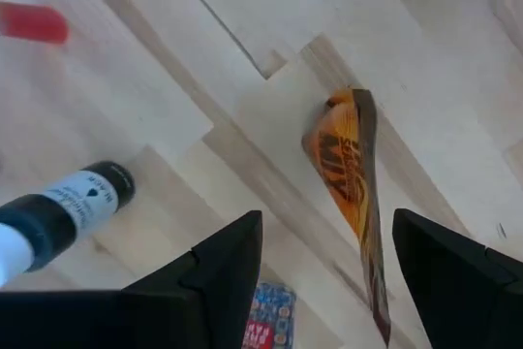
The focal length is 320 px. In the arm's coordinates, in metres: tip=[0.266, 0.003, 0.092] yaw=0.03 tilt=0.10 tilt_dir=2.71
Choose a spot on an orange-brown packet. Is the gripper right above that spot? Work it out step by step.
Orange-brown packet: at (348, 174)
Going straight down, the gripper lands at: (335, 180)
Error right in the image: about 0.005 m
Error up in the image: about 0.006 m
Image right, in the arm's axes = (cos(yaw), sin(yaw)) = (cos(0.03), sin(0.03)) = (1.000, 0.030)
Image up, in the arm's axes = (-sin(yaw), cos(yaw)) = (-0.030, 1.000)
Move = error right * image right + error up * image up = 0.005 * (1.000, 0.030) + 0.006 * (-0.030, 1.000) = (0.005, 0.006) m
New position = tip + move = (0.266, 0.003) + (0.005, 0.006) = (0.271, 0.009) m
Length of the move = sqrt(0.005^2 + 0.006^2) = 0.008 m
Lined up (within 0.02 m)? 0.008 < 0.02, so yes
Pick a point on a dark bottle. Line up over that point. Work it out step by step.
Dark bottle: at (64, 209)
Going straight down, the gripper lands at: (335, 180)
Error right in the image: about -0.139 m
Error up in the image: about -0.017 m
Image right, in the arm's axes = (cos(yaw), sin(yaw)) = (cos(0.03), sin(0.03)) = (1.000, 0.030)
Image up, in the arm's axes = (-sin(yaw), cos(yaw)) = (-0.030, 1.000)
Move = error right * image right + error up * image up = -0.139 * (1.000, 0.030) + (-0.017) * (-0.030, 1.000) = (-0.138, -0.021) m
New position = tip + move = (0.266, 0.003) + (-0.138, -0.021) = (0.128, -0.018) m
Length of the move = sqrt((-0.138)^2 + (-0.021)^2) = 0.140 m
Lined up before moving (within 0.02 m)? 0.140 >= 0.02, so no
